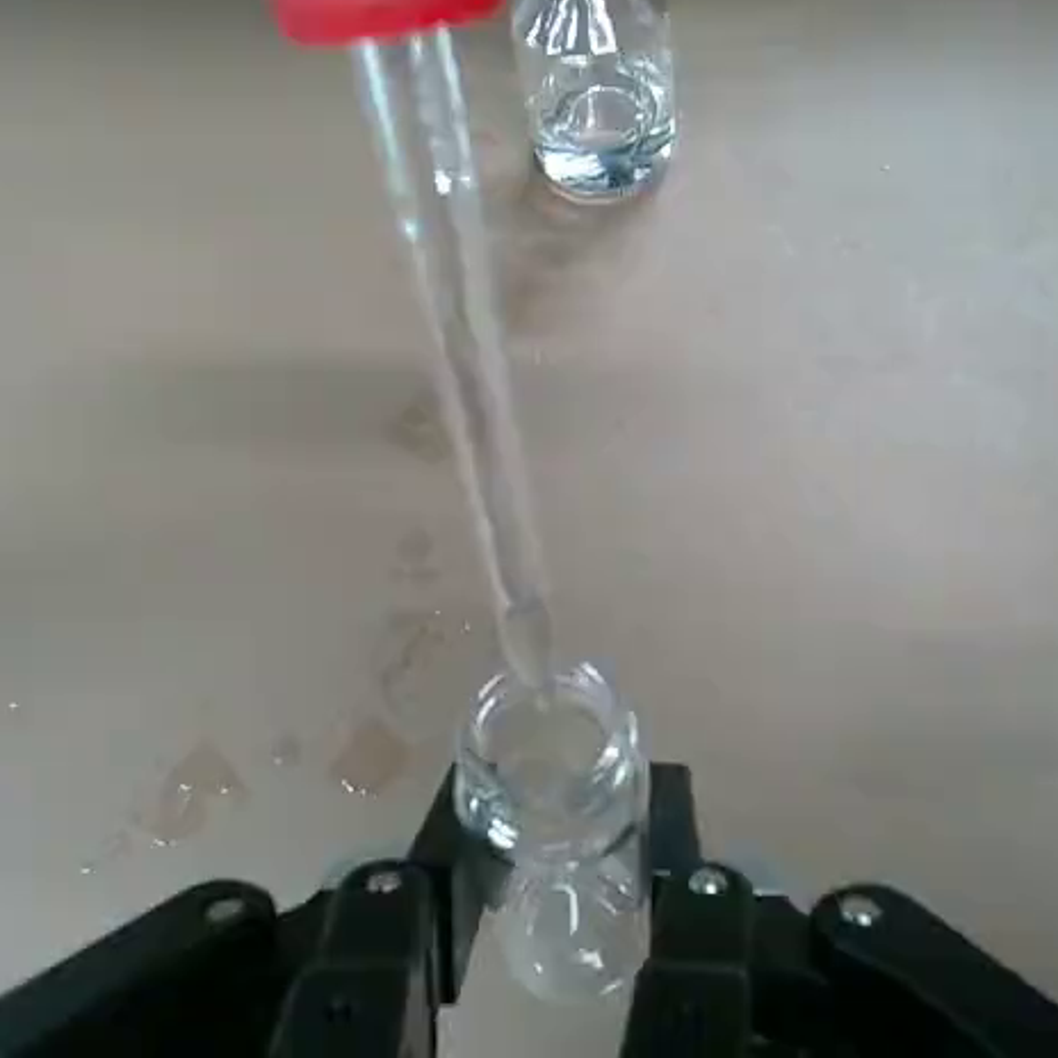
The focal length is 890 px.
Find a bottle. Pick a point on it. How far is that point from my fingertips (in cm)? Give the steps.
Where the fingertips would meet: pixel (572, 810), depth: about 15.6 cm
Bottle: pixel (593, 26), depth: about 30.2 cm
Ahead = object depth - fingertip depth = 30.2 - 15.6 = 14.6 cm
Right of the fingertips: about -0.1 cm
Down from the fingertips: about -22.1 cm
Distance = sqrt(ahead^2 + right^2 + down^2) = sqrt(14.6^2 + (-0.1)^2 + (-22.1)^2) = 26.5 cm
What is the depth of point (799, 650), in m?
0.274
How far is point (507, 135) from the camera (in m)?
0.374
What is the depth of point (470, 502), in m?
0.305
